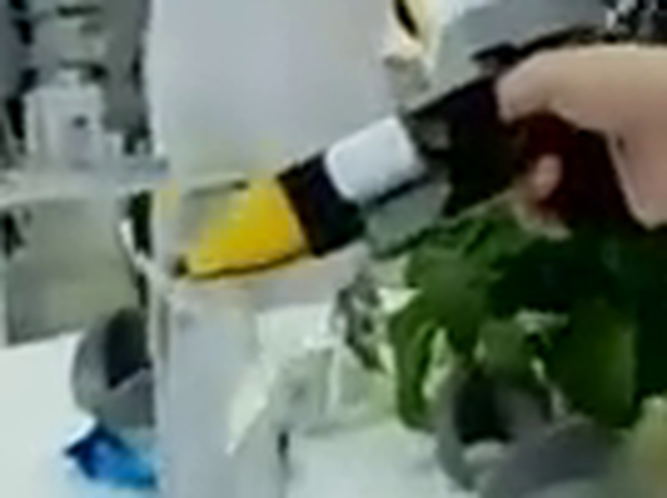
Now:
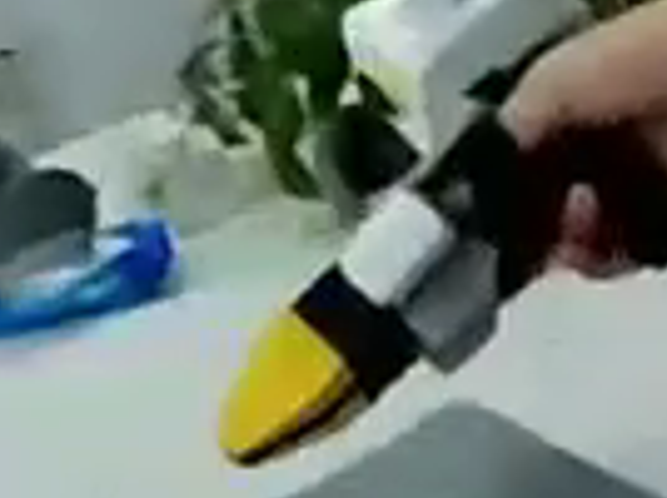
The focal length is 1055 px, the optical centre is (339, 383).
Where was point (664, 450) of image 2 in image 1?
out of view
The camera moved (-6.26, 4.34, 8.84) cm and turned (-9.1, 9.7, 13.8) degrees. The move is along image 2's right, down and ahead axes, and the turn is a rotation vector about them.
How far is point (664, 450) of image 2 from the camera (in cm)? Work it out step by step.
In image 1: out of view, so can't triangulate
Depth ≈ 44.2 cm
